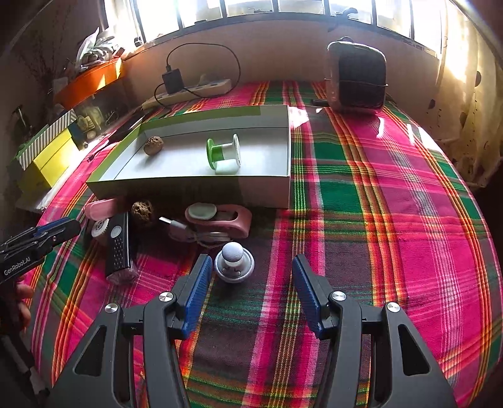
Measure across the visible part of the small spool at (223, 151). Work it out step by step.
Actual span ≈ 3.2 cm
Endpoints: (206, 154), (239, 150)
Apparent span = sqrt((239 - 206)^2 + (154 - 150)^2) = 33 px
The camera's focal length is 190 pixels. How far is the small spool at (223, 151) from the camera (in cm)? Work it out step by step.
Depth = focal length * actual span / apparent span = 190 * 3.2 / 33 = 18.4 cm
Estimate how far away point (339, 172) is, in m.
0.179
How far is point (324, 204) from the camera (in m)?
0.157
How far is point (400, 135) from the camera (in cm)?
22.9
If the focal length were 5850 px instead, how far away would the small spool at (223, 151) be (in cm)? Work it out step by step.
Depth = focal length * actual span / apparent span = 5850 * 3.2 / 33 = 567.3 cm
